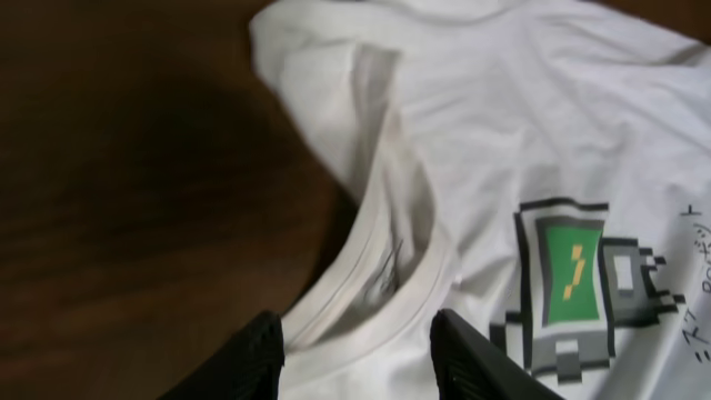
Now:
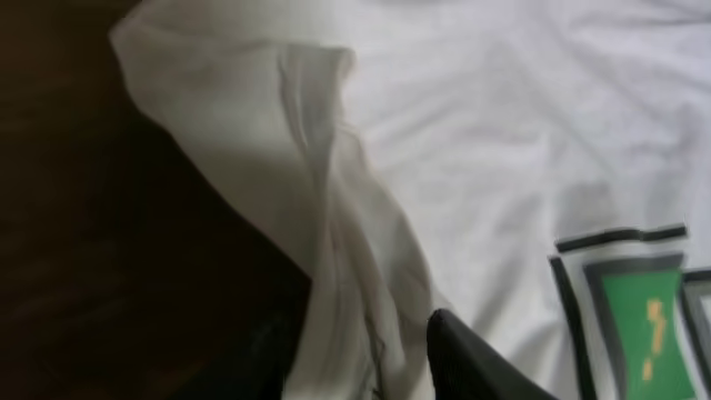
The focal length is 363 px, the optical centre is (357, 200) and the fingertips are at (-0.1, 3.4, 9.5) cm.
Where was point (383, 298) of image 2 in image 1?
[403, 216]
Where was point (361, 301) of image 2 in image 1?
[389, 216]
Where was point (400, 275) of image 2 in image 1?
[414, 205]
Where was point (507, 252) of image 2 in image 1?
[485, 204]
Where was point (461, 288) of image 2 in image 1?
[453, 222]
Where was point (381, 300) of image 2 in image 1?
[402, 217]
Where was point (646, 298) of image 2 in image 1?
[572, 244]
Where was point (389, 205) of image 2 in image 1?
[412, 159]
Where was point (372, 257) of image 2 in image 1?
[399, 190]
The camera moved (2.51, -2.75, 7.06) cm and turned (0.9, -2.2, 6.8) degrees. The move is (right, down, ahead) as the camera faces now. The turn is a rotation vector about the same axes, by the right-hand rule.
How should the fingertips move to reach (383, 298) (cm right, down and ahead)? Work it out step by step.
Same point in image 1: (403, 216)
Lens distortion: small
Without the rotation = (403, 216) rotated by (-0.9, 2.2, -6.8) degrees = (419, 215)
Disparity in y = 215 - 298 = -83 px
Pixels from centre = 215 - 200 = 15 px
Depth = (focal length × move down - pixels from centre × move ahead) / disparity = (363 × (-2.75) - 15 × 7.06) / (-83) = (-998.25 - 105.9) / (-83) = -1104.15 / (-83) = 13.3 cm
Right of the camera = (x - centre x) × depth / focal length = (383 - 357) × 13.3 / 363 = 1.0 cm
Down from the camera = (y - centre y) × depth / focal length = (298 - 200) × 13.3 / 363 = 3.6 cm
Offset = (right, down, depth) - fingertips = (1.0, 3.6, 13.3) - (-0.1, 3.4, 9.5) = (1.1, 0.2, 3.8) cm
Between the fingers? no
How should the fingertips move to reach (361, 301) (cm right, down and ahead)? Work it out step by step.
Same point in image 1: (389, 216)
Lens distortion: small
Without the rotation = (389, 216) rotated by (-0.9, 2.2, -6.8) degrees = (405, 217)
Disparity in y = 217 - 301 = -84 px
Pixels from centre = 217 - 200 = 17 px
Depth = (focal length × move down - pixels from centre × move ahead) / disparity = (363 × (-2.75) - 17 × 7.06) / (-84) = (-998.25 - 120.02) / (-84) = -1118.27 / (-84) = 13.3 cm
Right of the camera = (x - centre x) × depth / focal length = (361 - 357) × 13.3 / 363 = 0.1 cm
Down from the camera = (y - centre y) × depth / focal length = (301 - 200) × 13.3 / 363 = 3.7 cm
Offset = (right, down, depth) - fingertips = (0.1, 3.7, 13.3) - (-0.1, 3.4, 9.5) = (0.2, 0.3, 3.8) cm
Between the fingers? no
